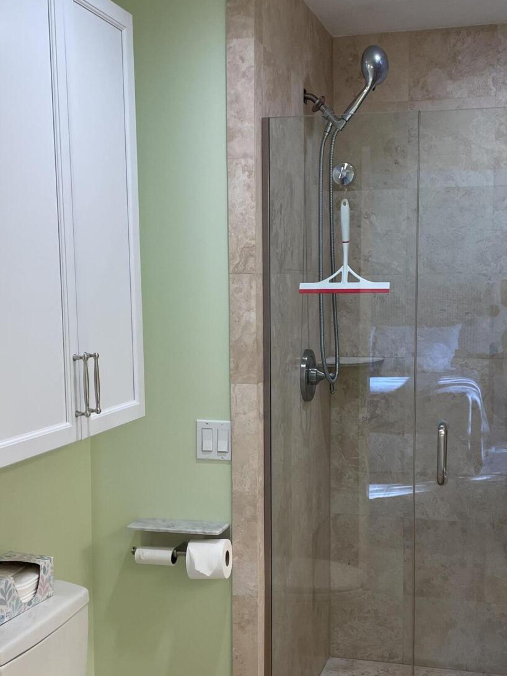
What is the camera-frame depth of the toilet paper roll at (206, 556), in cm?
260.4
